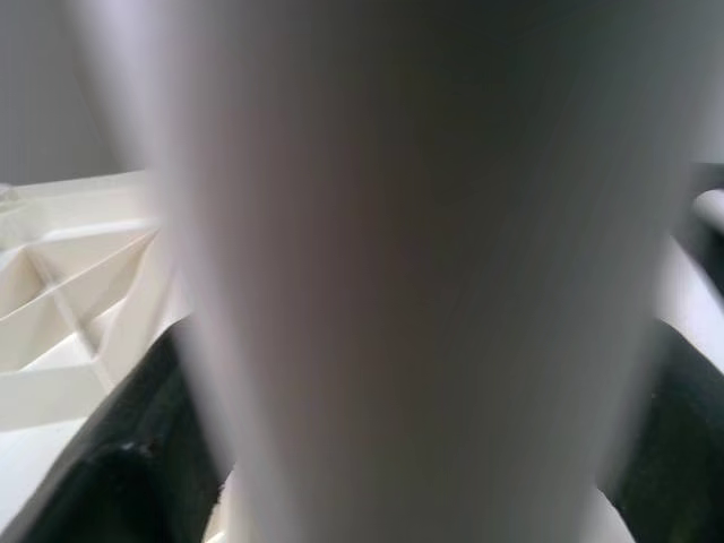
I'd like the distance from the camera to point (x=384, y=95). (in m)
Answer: 0.039
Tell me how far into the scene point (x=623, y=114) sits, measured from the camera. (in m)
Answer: 0.043
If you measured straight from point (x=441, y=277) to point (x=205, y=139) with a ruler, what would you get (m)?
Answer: 0.030
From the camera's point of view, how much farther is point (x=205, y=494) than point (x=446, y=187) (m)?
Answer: 0.021
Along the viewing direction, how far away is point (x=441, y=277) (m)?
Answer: 0.044
